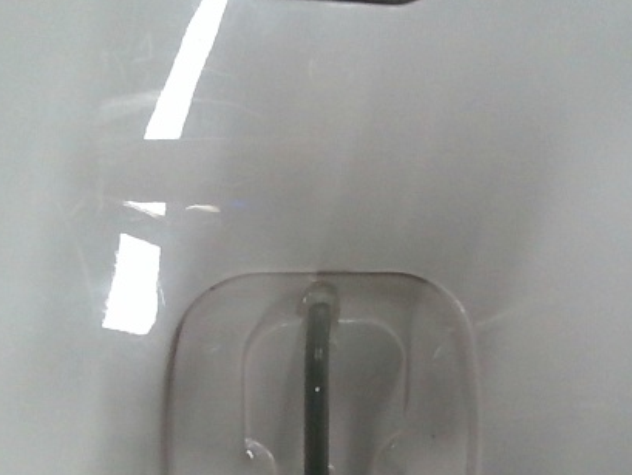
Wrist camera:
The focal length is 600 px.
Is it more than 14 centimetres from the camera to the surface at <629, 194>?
yes
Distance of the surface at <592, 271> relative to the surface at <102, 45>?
It's about 16.7 centimetres.
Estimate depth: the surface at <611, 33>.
I'd estimate 18.4 centimetres.
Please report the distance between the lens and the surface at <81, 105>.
Close to 17.9 centimetres.
